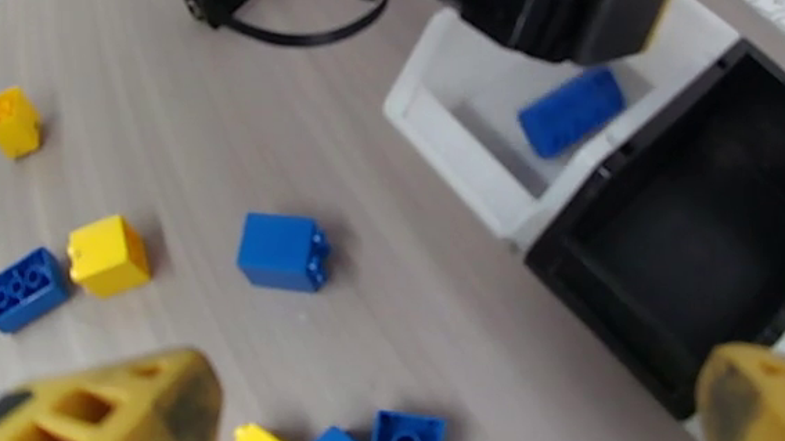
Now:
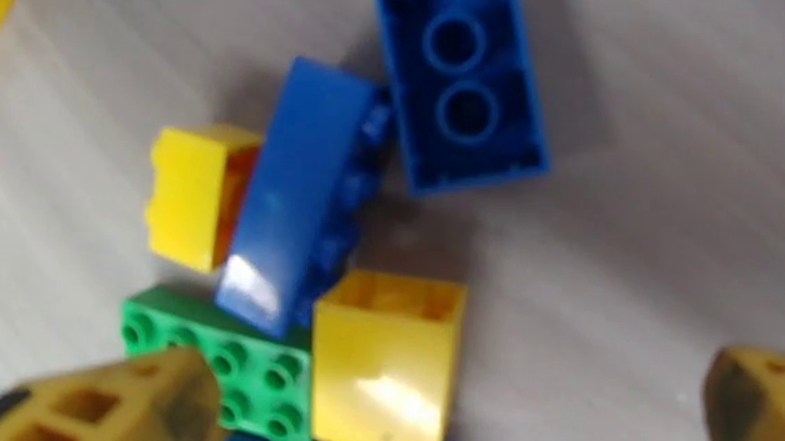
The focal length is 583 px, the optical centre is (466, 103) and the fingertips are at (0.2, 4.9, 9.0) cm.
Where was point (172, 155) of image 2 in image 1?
[250, 437]
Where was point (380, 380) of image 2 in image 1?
out of view
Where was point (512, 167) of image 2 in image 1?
out of view
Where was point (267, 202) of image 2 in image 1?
out of view
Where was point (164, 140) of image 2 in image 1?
[248, 428]
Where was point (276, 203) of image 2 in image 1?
out of view
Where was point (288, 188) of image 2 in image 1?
out of view
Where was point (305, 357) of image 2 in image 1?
out of view
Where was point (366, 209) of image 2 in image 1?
out of view
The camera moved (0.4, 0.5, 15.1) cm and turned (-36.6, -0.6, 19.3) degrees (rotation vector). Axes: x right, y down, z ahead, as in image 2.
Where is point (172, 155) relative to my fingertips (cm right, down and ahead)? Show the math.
Same point in image 1: (250, 437)
Lens distortion: small
Without the rotation = (250, 437) rotated by (36.6, 0.6, -19.3) degrees = (335, 82)
Parallax in x = 335 − 172 = 163 px
Pixels from centre = 335 − 466 = -131 px
Depth = (focal length × move right − pixels from centre × move ahead) / parallax = (583 × 0.4 − (-131) × 15.1) / 163 = (233.2 − (-1978.1)) / 163 = 2211.3 / 163 = 13.6 cm
Right of the camera ≈ -7.7 cm
Down from the camera ≈ 1.4 cm
From the fingertips = (right, down, depth) − fingertips = (-7.7, 1.4, 13.6) − (0.2, 4.9, 9.0) = (-7.9, -3.5, 4.6) cm
If I closed now, would that point be between the fingertips? no
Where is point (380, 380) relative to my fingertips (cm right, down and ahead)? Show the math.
Same point in image 1: out of view, so can't triangulate
Estimated depth ≈ 12.0 cm
Right of the camera ≈ -2.0 cm
Down from the camera ≈ 6.3 cm
From the fingertips = (right, down, depth) − fingertips = (-2.0, 6.3, 12.0) − (0.2, 4.9, 9.0) = (-2.2, 1.4, 3.0) cm
If I closed now, would that point be between the fingertips? no
